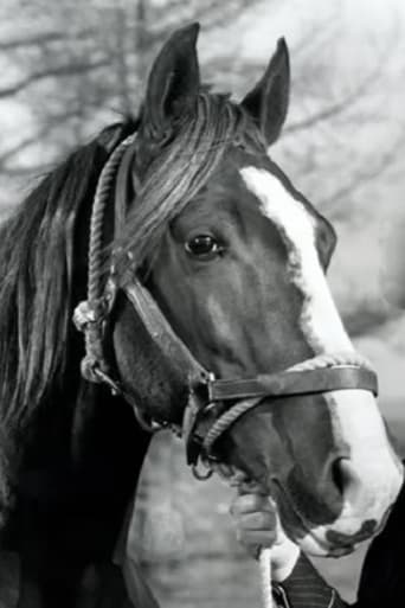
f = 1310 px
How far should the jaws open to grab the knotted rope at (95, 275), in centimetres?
Approximately 1.8 centimetres

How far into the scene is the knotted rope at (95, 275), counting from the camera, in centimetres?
Approximately 162.3 centimetres

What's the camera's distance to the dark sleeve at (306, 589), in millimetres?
Approximately 1719 millimetres

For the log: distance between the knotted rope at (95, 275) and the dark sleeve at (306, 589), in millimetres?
Approximately 501 millimetres

